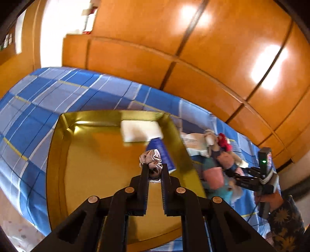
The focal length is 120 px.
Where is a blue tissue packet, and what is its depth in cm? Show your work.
Position in the image: (164, 153)
Opposite edges: (149, 141), (173, 162)
Apparent span = sqrt((173 - 149)^2 + (162 - 141)^2) = 32 px
Physical span: about 6.1 cm
Depth = focal length * physical span / apparent span = 120 * 6.1 / 32 = 22.9 cm
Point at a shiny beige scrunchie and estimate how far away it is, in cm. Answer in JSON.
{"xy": [152, 159], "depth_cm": 12.4}
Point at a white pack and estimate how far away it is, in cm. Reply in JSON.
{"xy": [140, 130], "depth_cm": 28.5}
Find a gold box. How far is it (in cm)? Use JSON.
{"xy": [58, 147], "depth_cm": 19.0}
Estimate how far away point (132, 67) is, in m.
0.432
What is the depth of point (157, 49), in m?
0.364
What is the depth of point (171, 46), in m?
0.346
